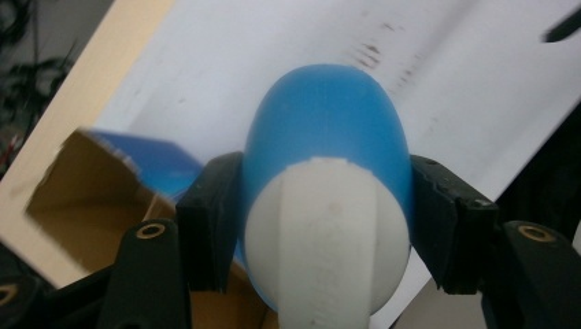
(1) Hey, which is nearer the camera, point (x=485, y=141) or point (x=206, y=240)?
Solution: point (x=206, y=240)
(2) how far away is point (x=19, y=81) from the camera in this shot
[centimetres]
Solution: 120.4 cm
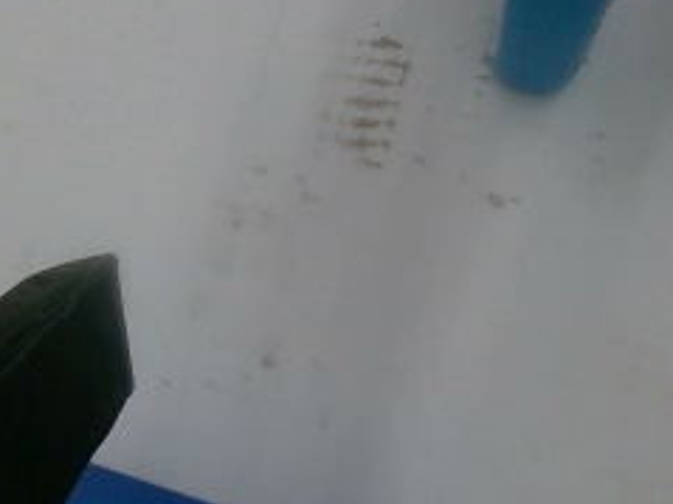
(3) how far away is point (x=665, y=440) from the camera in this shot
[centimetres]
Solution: 28.6 cm
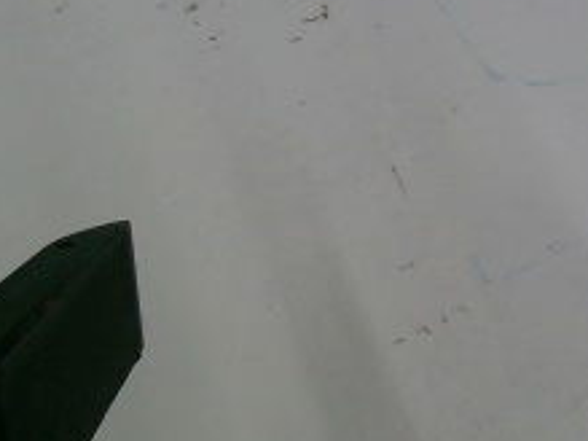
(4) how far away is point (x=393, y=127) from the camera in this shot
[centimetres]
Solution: 26.8 cm
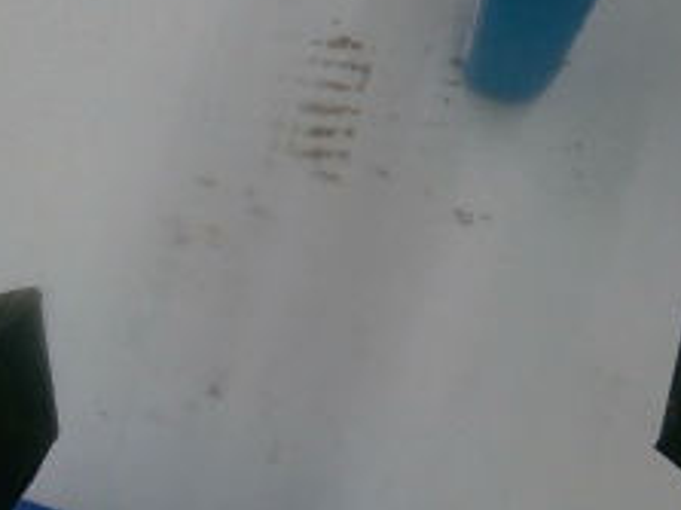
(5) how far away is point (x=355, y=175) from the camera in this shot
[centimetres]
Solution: 32.2 cm
